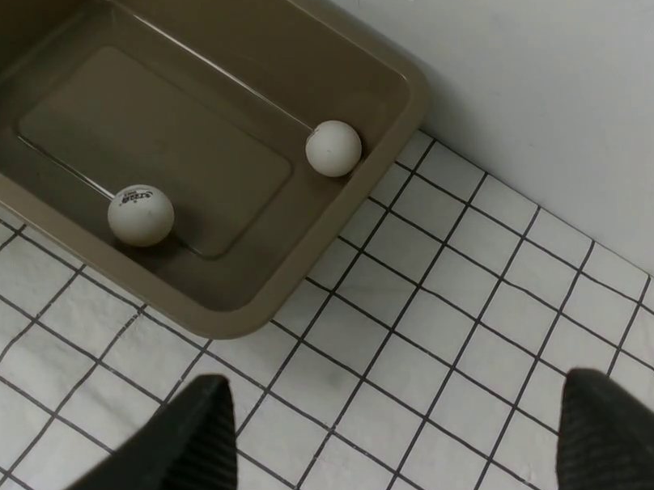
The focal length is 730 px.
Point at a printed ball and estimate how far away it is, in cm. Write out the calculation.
Location: (140, 215)
Endpoints: (107, 215), (174, 215)
Size in the image = 174 - 107 = 67 px
Actual size ≈ 4.1 cm
Depth = focal length * actual size / size in the image = 730 * 4.1 / 67 = 44.7 cm
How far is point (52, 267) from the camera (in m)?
0.47
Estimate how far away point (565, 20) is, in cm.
43.4
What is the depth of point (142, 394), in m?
0.45
